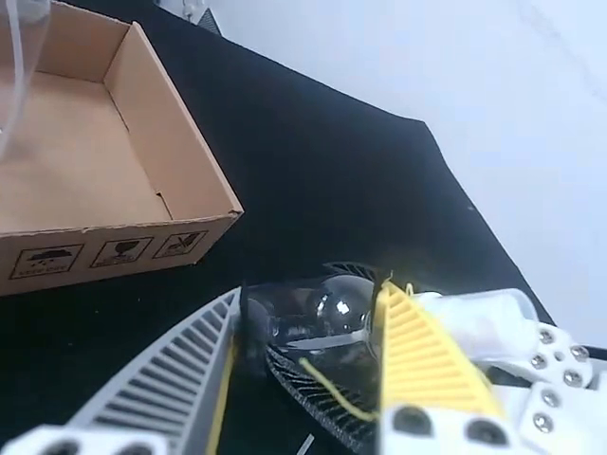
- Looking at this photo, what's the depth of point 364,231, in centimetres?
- Roughly 42.2 centimetres from the viewpoint.
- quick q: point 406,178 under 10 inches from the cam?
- nope
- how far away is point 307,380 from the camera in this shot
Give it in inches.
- About 5.4 inches.
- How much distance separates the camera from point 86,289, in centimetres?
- Somewhere near 21.4 centimetres.
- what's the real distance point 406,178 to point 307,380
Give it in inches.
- It comes to 18.6 inches.
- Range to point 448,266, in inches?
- The depth is 19.4 inches.
